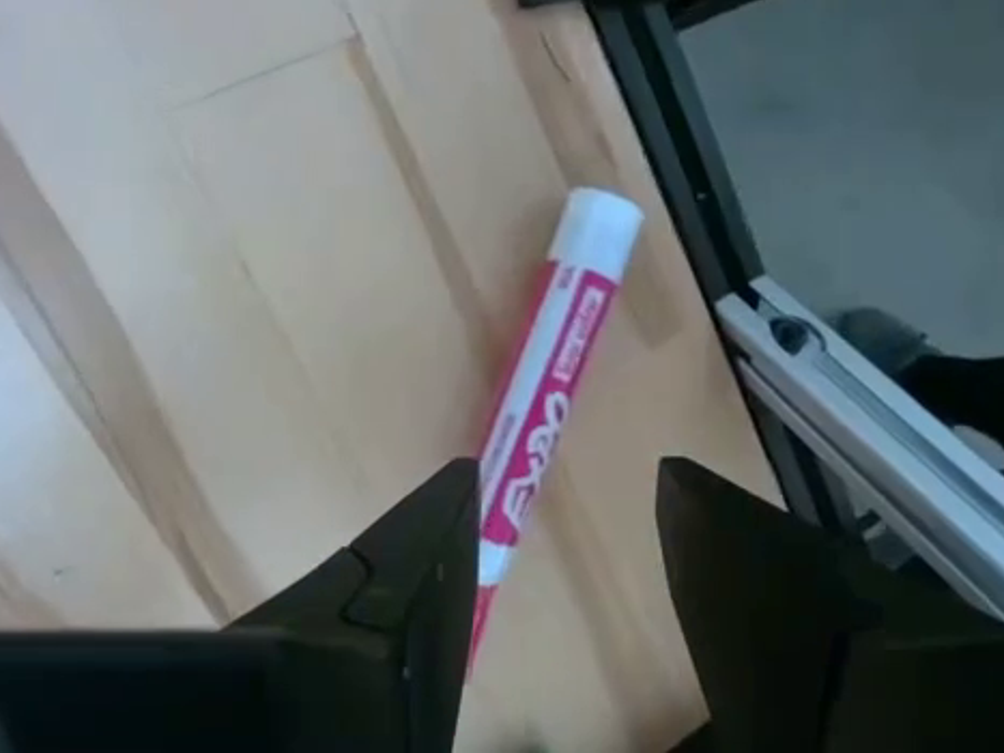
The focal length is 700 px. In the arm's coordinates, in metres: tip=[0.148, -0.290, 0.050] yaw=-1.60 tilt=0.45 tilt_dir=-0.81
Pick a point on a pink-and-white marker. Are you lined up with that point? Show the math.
Pink-and-white marker: at (544, 418)
Where the gripper would land: (491, 453)
Offset right in the picture ≈ 0.012 m
Offset up in the picture ≈ 0.007 m
Picture right, in the arm's axes = (cos(yaw), sin(yaw)) = (cos(-1.60), sin(-1.60)) = (-0.029, -1.000)
Picture up, in the arm's axes = (-sin(yaw), cos(yaw)) = (1.000, -0.029)
Move = offset right × picture right + offset up × picture up = 0.012 × (-0.029, -1.000) + 0.007 × (1.000, -0.029) = (0.007, -0.012) m
Target = tip + move = (0.148, -0.290) + (0.007, -0.012) = (0.155, -0.302) m
Distance to move = √(0.007² + (-0.012)²) = 0.014 m
Lined up (within 0.02 m)? 0.014 < 0.02, so yes
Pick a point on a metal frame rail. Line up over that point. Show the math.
Metal frame rail: at (895, 463)
Where the gripper would land: (491, 453)
Offset right in the picture ≈ 0.089 m
Offset up in the picture ≈ -0.004 m
Picture right, in the arm's axes = (cos(yaw), sin(yaw)) = (cos(-1.60), sin(-1.60)) = (-0.029, -1.000)
Picture up, in the arm's axes = (-sin(yaw), cos(yaw)) = (1.000, -0.029)
Move = offset right × picture right + offset up × picture up = 0.089 × (-0.029, -1.000) + (-0.004) × (1.000, -0.029) = (-0.007, -0.089) m
Target = tip + move = (0.148, -0.290) + (-0.007, -0.089) = (0.141, -0.379) m
Distance to move = √((-0.007)² + (-0.089)²) = 0.089 m
Already lined up (within 0.02 m)? 0.089 ≥ 0.02, so no
